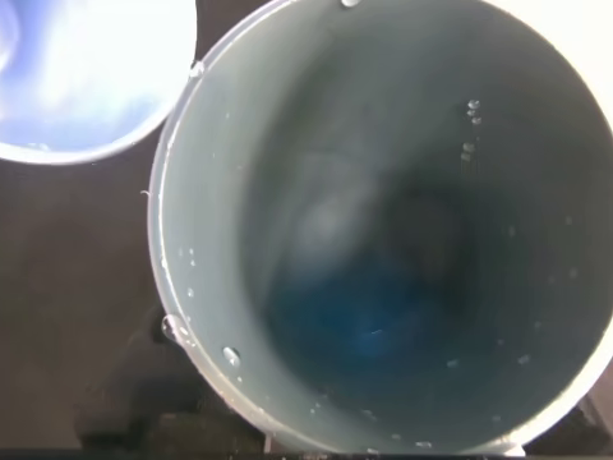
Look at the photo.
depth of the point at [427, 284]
approx. 13.6 centimeters
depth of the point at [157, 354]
approx. 7.7 centimeters
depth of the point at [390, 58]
approx. 8.3 centimeters
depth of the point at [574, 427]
approx. 6.4 centimeters
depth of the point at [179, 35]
approx. 12.1 centimeters
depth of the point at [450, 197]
approx. 11.7 centimeters
